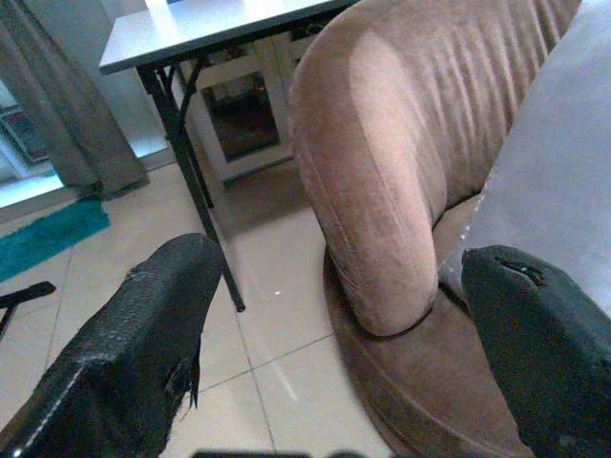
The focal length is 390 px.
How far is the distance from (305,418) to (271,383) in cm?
11.8

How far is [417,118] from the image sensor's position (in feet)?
1.950

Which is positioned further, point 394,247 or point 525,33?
point 525,33

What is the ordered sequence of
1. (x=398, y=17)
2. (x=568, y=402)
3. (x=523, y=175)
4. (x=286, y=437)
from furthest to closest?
(x=286, y=437), (x=398, y=17), (x=523, y=175), (x=568, y=402)

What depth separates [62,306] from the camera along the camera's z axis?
1.200 m

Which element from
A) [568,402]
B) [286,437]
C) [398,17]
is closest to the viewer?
[568,402]

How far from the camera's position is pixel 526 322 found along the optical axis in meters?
0.074

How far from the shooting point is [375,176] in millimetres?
450

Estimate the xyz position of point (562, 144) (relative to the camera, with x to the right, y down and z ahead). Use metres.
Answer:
(0.260, -0.086, 0.401)

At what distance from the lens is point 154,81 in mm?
691

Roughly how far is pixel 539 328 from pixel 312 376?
0.893 meters

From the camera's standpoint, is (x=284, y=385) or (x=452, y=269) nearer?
(x=452, y=269)

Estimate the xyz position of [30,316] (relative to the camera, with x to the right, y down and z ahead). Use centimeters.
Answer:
(-86.0, 27.0, 119.1)

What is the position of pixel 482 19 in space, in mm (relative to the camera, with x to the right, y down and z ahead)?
(281, -342, 637)

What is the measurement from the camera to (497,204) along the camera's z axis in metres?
0.462

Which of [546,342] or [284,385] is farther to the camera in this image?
[284,385]

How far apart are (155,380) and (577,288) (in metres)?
0.078

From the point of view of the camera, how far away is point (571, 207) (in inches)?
15.19

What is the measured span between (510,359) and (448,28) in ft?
2.186

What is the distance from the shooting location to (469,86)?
0.636m

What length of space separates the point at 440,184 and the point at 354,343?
0.295 metres

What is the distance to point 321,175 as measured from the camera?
17.95 inches

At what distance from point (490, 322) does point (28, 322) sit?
142.8cm
